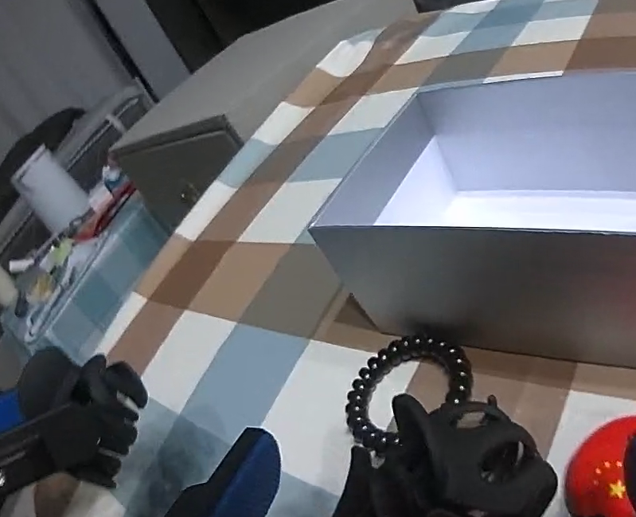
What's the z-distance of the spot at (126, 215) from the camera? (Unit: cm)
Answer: 92.1 cm or so.
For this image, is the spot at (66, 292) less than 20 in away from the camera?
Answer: nope
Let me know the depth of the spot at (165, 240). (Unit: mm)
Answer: Close to 940 mm.
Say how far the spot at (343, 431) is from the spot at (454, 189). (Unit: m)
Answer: Around 0.138 m, point to point.
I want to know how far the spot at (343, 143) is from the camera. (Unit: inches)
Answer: Somewhere near 15.1 in.
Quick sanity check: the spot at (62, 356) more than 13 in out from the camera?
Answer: nope
